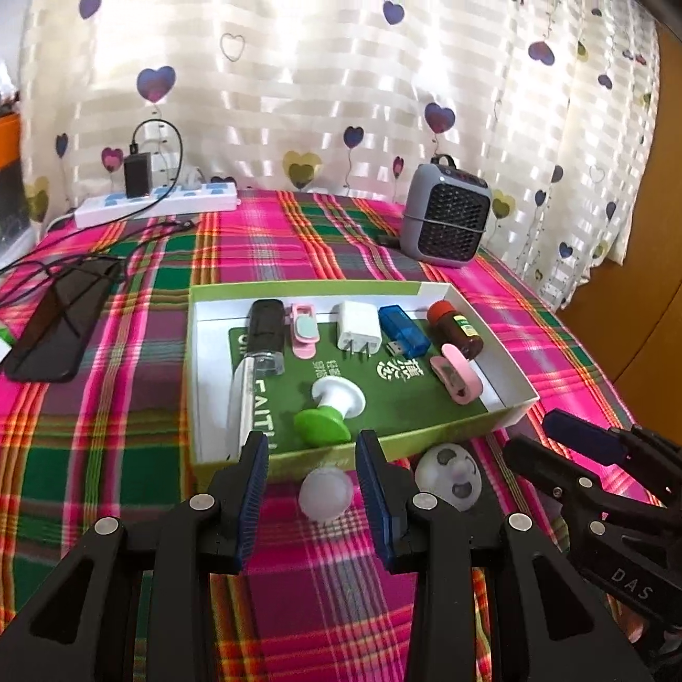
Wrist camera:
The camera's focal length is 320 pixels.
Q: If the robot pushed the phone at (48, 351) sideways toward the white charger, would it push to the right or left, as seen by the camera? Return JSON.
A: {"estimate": "right"}
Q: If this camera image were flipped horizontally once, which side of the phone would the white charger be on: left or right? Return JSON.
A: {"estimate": "left"}
